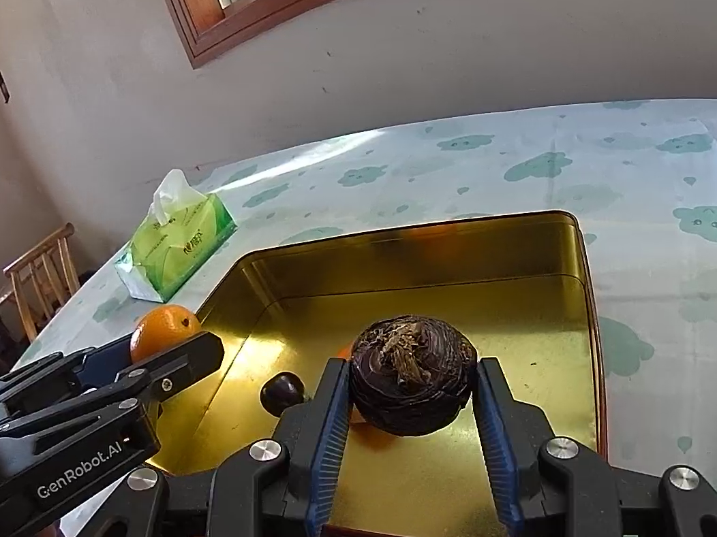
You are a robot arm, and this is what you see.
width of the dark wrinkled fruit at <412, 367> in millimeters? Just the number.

33

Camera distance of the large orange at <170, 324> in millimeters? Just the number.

164

